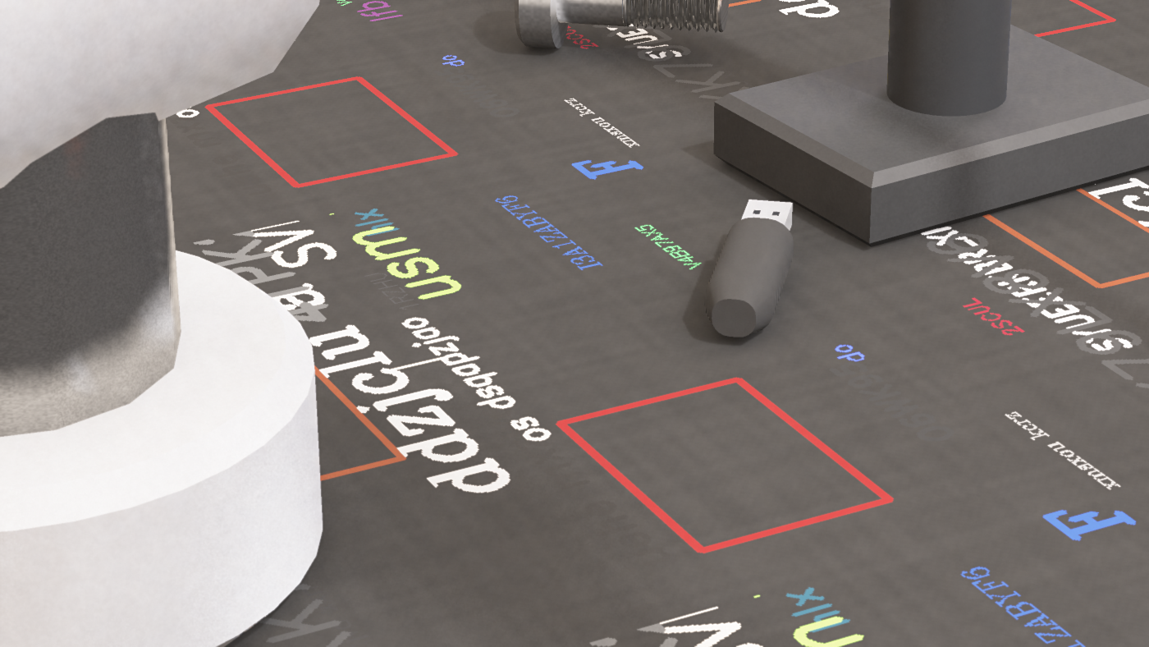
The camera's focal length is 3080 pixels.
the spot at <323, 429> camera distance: 505 millimeters
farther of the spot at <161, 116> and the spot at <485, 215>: The spot at <485, 215>
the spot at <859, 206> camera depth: 565 millimeters
